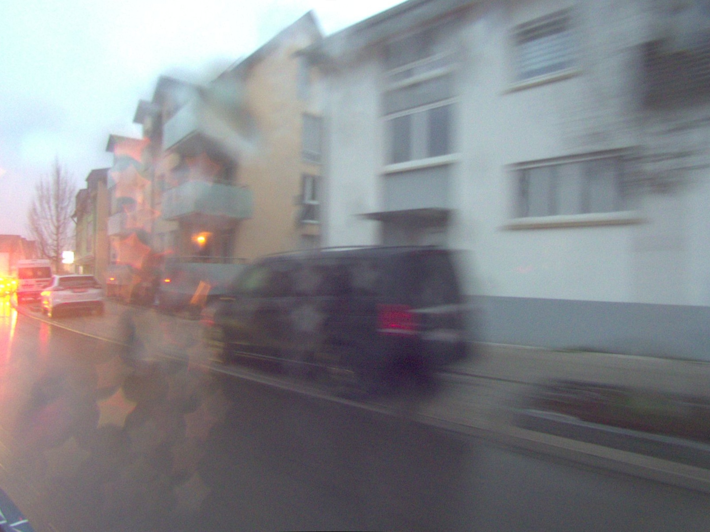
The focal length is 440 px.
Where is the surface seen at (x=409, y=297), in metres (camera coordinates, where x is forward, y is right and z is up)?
(5.06, 0.61, -0.35)

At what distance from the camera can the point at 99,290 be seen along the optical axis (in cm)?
1744

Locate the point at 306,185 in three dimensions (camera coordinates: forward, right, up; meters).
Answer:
(20.79, -2.27, 3.70)

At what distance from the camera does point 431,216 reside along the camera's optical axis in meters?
10.4

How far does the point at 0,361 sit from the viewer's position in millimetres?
7911

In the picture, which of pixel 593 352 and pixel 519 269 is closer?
pixel 593 352

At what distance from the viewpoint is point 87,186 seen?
33.6 metres

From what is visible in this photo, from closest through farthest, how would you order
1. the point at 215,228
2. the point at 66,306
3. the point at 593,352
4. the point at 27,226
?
the point at 593,352 < the point at 66,306 < the point at 215,228 < the point at 27,226

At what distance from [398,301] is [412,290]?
7.5 inches

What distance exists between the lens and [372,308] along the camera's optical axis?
5.14 m

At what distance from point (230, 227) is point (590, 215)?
13514mm

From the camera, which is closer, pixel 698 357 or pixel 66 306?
pixel 698 357

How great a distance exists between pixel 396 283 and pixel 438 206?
18.7 ft

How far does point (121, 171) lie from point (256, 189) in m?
10.8

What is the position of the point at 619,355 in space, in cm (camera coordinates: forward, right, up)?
(788, 456, -151)

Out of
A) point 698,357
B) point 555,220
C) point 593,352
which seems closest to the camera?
point 698,357

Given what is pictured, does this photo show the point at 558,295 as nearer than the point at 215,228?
Yes

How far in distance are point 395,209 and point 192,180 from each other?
323 inches

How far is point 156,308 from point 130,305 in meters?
2.27

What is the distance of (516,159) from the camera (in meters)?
9.15

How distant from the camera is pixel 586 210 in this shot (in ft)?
27.6

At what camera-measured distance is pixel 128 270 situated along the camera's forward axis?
21644 mm

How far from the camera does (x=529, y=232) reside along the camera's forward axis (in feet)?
29.4
